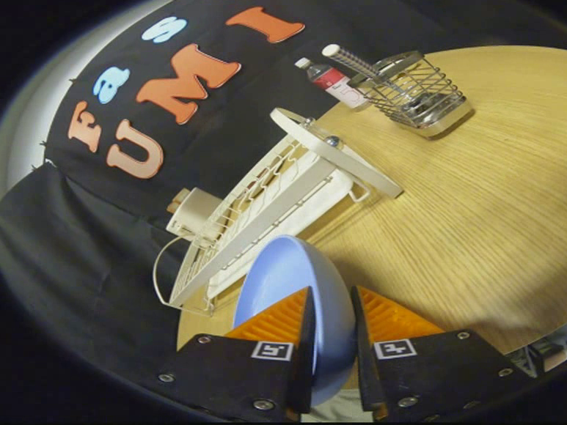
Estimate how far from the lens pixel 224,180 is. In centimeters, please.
92.2 centimetres
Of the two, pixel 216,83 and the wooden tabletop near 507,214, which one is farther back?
pixel 216,83
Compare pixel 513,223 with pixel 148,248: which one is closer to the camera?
pixel 513,223
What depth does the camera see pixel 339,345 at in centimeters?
8.7 centimetres
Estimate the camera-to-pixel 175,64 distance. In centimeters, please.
62.1 centimetres
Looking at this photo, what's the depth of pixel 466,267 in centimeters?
10.7 centimetres
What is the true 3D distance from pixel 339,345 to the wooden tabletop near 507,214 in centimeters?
13.1 centimetres
